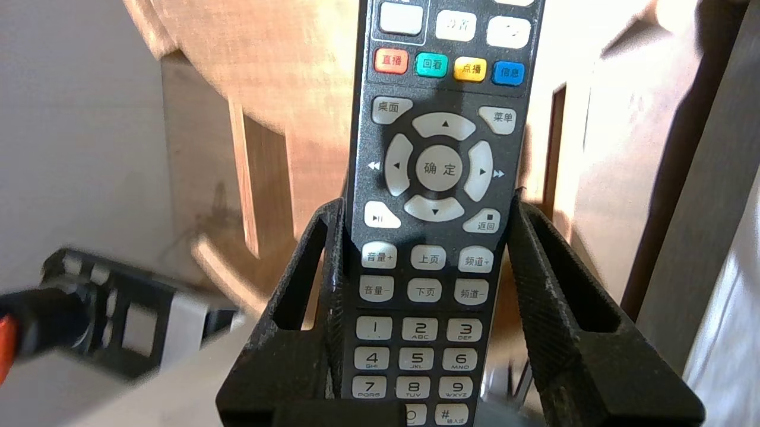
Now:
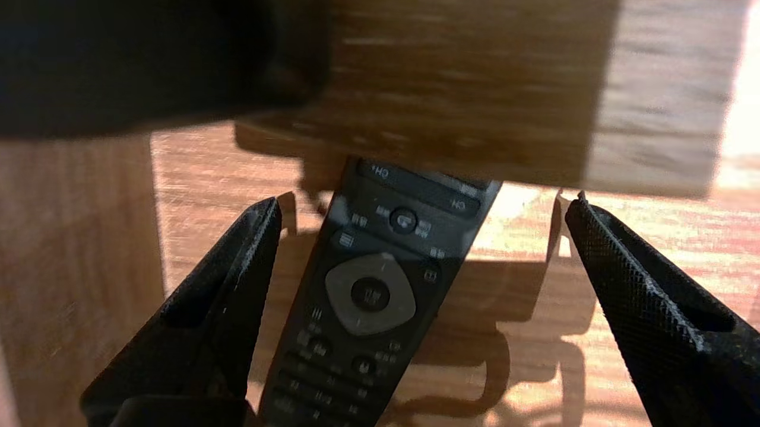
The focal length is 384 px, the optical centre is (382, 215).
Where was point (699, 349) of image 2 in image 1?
on the gripper
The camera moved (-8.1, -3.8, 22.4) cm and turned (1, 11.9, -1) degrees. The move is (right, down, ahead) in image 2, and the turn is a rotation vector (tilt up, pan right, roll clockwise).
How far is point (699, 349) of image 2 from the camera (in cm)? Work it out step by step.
In image 1: it moves with the camera, so can't triangulate
Depth: about 6.6 cm
